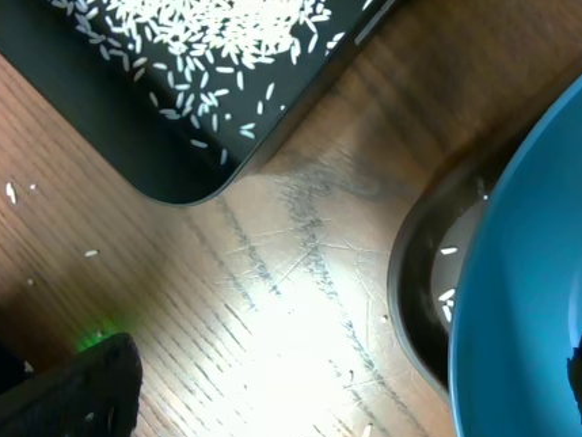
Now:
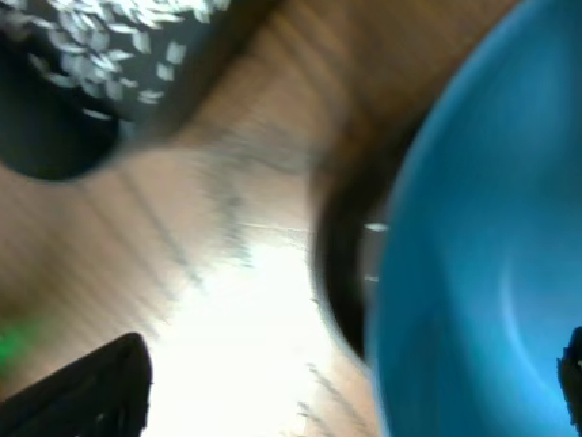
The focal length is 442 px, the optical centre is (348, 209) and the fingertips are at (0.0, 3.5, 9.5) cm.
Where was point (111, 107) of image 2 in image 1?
[214, 138]
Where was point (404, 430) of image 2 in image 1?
[474, 432]
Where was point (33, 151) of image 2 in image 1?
[153, 176]
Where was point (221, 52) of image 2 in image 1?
[315, 92]
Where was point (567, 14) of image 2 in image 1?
out of view
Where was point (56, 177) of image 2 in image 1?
[169, 200]
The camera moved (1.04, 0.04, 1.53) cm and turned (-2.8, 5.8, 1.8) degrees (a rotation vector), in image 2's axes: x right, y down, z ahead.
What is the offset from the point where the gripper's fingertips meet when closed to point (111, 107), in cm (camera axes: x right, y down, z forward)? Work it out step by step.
In image 1: (214, 138)
Lens distortion: small
Corrected for the turn = (214, 138) rotated by (2.8, -5.8, -1.8) degrees = (159, 118)
Shift in x = 159 - 111 = 48 px
Pixels from centre = 159 - 348 = -189 px
Depth = (focal length · move right - pixels from centre · move ahead) / shift = (442 · 1.04 - (-189) · 1.53) / 48 = (459.68 - (-289.17)) / 48 = 748.85 / 48 = 15.6 cm
Right of the camera = (x - centre x) · depth / focal length = (111 - 348) · 15.6 / 442 = -8.4 cm
Down from the camera = (y - centre y) · depth / focal length = (107 - 209) · 15.6 / 442 = -3.6 cm
Offset = (right, down, depth) - fingertips = (-8.4, -3.6, 15.6) - (0.0, 3.5, 9.5) = (-8.4, -7.1, 6.1) cm
If I closed now, would that point be between the fingertips? no
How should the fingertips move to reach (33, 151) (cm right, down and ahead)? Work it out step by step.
In image 1: (153, 176)
Lens distortion: small
Corrected for the turn = (153, 176) rotated by (2.8, -5.8, -1.8) degrees = (94, 159)
Shift in x = 94 - 33 = 61 px
Pixels from centre = 94 - 348 = -254 px
Depth = (focal length · move right - pixels from centre · move ahead) / shift = (442 · 1.04 - (-254) · 1.53) / 61 = (459.68 - (-388.62)) / 61 = 848.3 / 61 = 13.9 cm
Right of the camera ≈ -10.1 cm
Down from the camera ≈ -1.9 cm
Offset = (right, down, depth) - fingertips = (-10.1, -1.9, 13.9) - (0.0, 3.5, 9.5) = (-10.1, -5.4, 4.4) cm
If I closed now, would that point be between the fingertips? no
